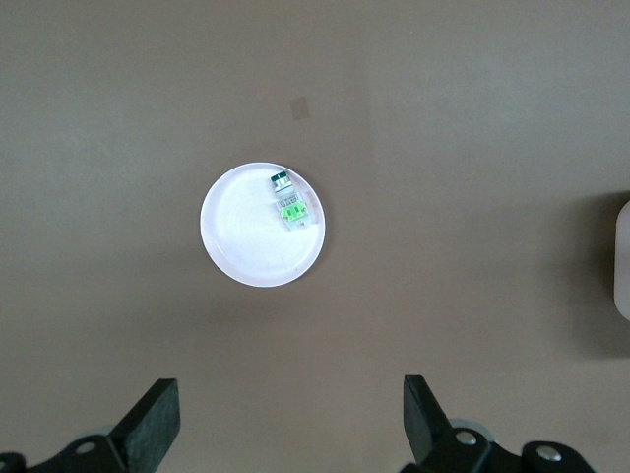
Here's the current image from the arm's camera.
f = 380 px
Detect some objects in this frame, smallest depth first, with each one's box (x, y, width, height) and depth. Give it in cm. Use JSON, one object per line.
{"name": "small clear plastic bottle", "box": [271, 171, 40, 60], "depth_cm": 54.3}
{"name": "white round plate", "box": [200, 163, 125, 124], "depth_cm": 57.8}

